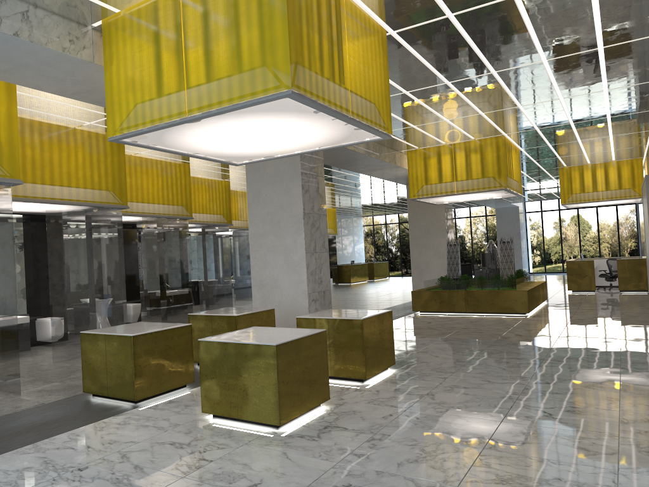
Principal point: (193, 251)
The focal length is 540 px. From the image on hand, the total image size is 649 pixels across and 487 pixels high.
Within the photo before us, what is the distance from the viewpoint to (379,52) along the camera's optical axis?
28.1 ft

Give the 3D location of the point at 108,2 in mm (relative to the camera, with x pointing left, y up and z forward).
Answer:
(1159, 3437, 7453)

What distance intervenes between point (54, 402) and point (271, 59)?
649cm

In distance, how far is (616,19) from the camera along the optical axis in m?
8.88

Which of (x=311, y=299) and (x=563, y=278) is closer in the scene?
(x=311, y=299)

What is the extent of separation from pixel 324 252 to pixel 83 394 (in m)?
7.54

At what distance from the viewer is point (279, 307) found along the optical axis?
13845 millimetres

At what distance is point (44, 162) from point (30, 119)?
1021 mm

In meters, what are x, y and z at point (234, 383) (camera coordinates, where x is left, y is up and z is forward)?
(-0.57, -1.80, 7.41)

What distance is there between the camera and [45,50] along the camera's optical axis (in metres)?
7.66

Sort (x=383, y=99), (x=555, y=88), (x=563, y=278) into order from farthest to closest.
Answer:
1. (x=563, y=278)
2. (x=555, y=88)
3. (x=383, y=99)

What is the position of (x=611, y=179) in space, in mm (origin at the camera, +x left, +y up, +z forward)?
(-18901, 3278, 24430)

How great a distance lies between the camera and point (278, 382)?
7.01m

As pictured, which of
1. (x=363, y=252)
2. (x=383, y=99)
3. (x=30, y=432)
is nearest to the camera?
(x=30, y=432)

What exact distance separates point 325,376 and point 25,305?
9688 mm

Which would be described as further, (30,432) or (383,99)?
(383,99)

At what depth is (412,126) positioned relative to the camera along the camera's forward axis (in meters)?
15.8

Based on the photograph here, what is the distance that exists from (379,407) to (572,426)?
2.33 metres

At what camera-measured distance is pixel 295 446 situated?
6498mm

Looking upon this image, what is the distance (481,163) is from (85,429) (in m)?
16.2

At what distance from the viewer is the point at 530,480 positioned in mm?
5230

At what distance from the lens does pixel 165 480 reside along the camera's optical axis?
564 centimetres

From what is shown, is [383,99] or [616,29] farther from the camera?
[616,29]
